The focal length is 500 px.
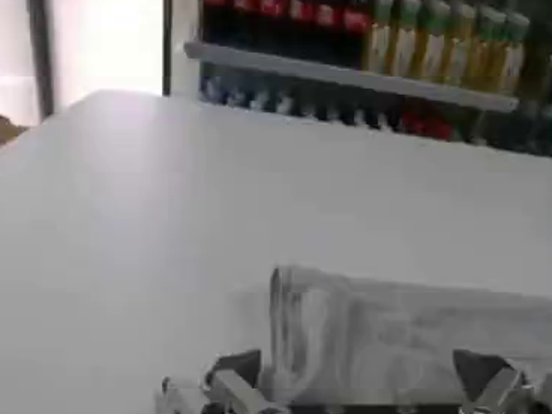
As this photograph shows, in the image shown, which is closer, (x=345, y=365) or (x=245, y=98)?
(x=345, y=365)

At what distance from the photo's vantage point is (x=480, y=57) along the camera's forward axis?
129.5cm

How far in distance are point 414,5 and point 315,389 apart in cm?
126.2

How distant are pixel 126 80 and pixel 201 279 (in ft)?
6.170

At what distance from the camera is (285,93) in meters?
1.519

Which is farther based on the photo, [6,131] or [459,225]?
[6,131]

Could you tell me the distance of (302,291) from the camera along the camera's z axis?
27.2 cm

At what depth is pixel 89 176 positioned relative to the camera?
1.317 ft

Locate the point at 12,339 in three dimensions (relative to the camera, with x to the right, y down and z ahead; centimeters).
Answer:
(-11.9, 6.1, 23.6)

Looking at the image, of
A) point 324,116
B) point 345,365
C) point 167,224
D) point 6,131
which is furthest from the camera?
point 6,131

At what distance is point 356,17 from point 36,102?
4.610 feet

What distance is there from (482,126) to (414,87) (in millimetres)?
352

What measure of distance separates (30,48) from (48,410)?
207.2 centimetres

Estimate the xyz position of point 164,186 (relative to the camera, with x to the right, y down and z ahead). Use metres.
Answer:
(-0.086, -0.015, 0.401)

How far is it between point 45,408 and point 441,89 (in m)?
1.280

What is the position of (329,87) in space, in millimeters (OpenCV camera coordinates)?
(168, -366, 1546)

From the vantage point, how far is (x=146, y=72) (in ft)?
6.568

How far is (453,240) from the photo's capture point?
37.5 centimetres

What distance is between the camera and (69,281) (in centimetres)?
27.9

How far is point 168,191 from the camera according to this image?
39.3 centimetres

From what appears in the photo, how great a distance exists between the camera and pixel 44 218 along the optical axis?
0.337 metres

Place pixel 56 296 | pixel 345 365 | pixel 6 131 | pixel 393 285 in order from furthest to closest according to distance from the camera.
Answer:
1. pixel 6 131
2. pixel 393 285
3. pixel 56 296
4. pixel 345 365

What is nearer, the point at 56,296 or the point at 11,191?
the point at 56,296
